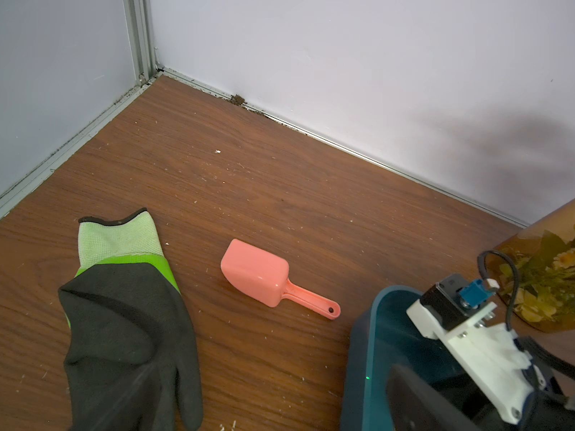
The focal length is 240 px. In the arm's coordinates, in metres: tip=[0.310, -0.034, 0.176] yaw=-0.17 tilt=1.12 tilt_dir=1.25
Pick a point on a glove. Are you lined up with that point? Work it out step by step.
Glove: pixel (124, 317)
Where the gripper would land if it went straight down: (217, 400)
Gap right in the image ≈ -0.094 m
Gap up in the image ≈ 0.058 m
Image right, in the arm's axes = (cos(yaw), sin(yaw)) = (cos(-0.17), sin(-0.17)) = (0.986, -0.169)
Image up, in the arm's axes = (-sin(yaw), cos(yaw)) = (0.169, 0.986)
Move = gap right × image right + gap up × image up = -0.094 × (0.986, -0.169) + 0.058 × (0.169, 0.986) = (-0.083, 0.073) m
Target = tip + move = (0.310, -0.034) + (-0.083, 0.073) = (0.227, 0.039) m
Length of the move = √((-0.083)² + 0.073²) = 0.111 m
Lined up (within 0.02 m)? 0.111 ≥ 0.02, so no
